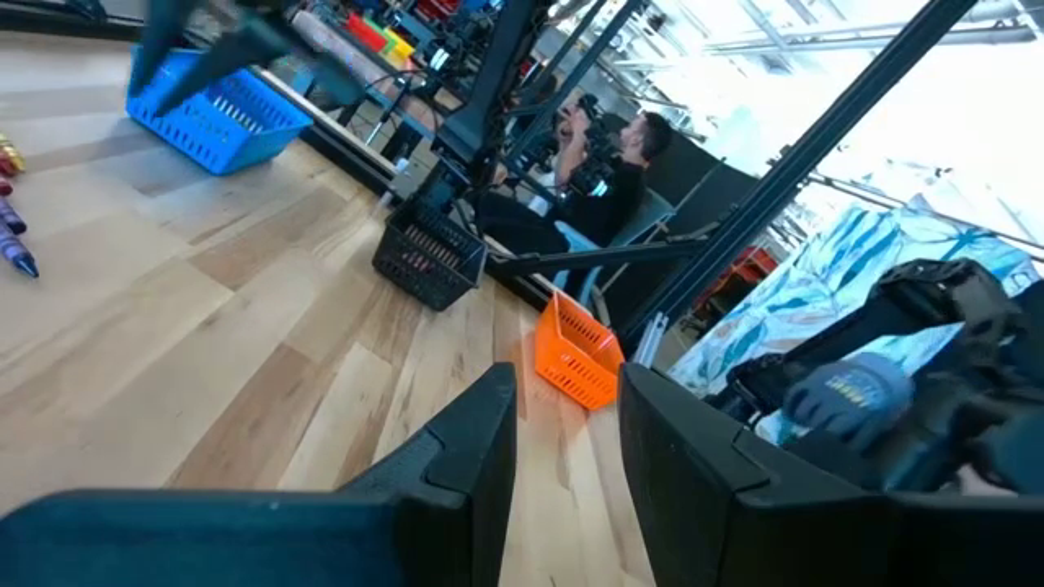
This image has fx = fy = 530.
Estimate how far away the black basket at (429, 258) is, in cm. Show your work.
Actual size ≈ 10.4 cm
Opposite edges: (386, 226), (474, 286)
Size in the image = √((474 - 386)² + (286 - 226)²) = 107 px
Depth = focal length · actual size / size in the image = 530 · 10.4 / 107 = 51.5 cm
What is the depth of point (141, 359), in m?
0.278
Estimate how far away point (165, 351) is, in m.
0.292
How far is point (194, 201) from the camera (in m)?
0.422
